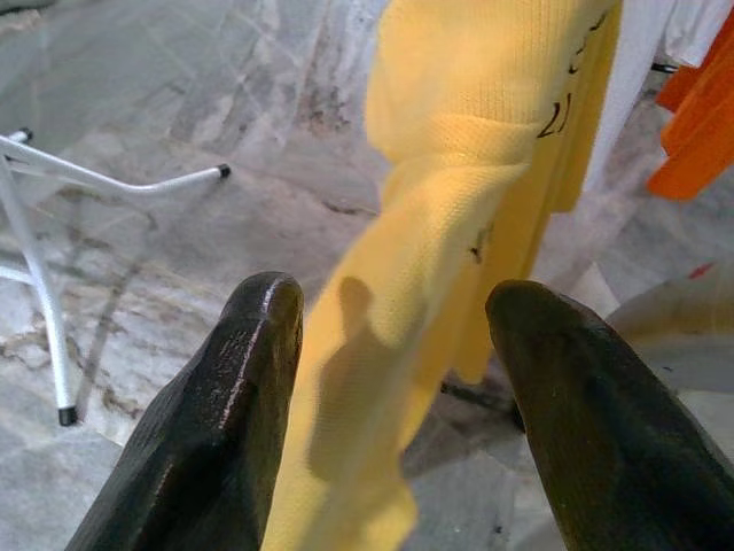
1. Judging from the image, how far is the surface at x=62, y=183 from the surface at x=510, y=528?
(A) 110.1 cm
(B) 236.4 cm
(A) 110.1 cm
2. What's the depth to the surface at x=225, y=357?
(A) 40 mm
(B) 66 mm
(B) 66 mm
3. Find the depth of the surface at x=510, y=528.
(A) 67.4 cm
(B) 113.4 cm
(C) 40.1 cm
(A) 67.4 cm
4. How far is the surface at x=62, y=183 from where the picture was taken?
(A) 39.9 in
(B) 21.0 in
(A) 39.9 in
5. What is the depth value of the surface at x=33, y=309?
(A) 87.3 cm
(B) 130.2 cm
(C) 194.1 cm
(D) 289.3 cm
(A) 87.3 cm
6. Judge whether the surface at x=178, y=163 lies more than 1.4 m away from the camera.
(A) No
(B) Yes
(A) No
